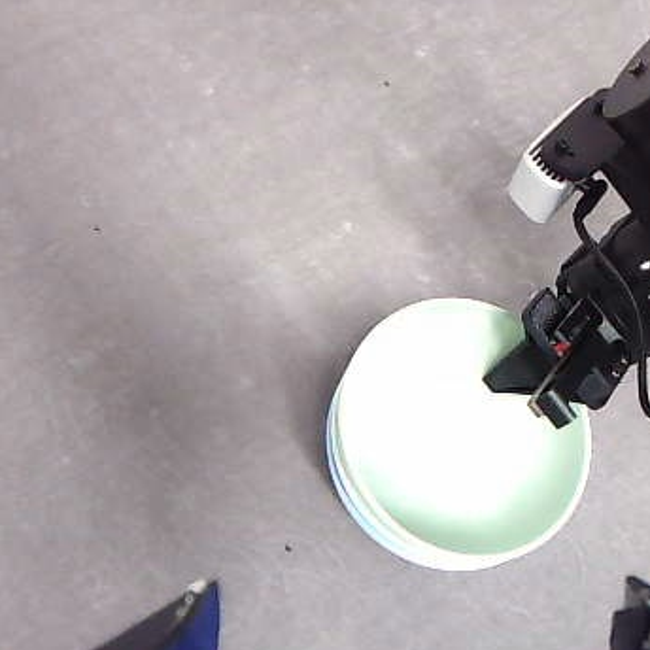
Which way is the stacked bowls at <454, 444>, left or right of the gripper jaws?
right

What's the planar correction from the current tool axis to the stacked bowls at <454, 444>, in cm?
right by 1.8 / down by 9.4

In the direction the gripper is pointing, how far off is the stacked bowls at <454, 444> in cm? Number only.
31.5

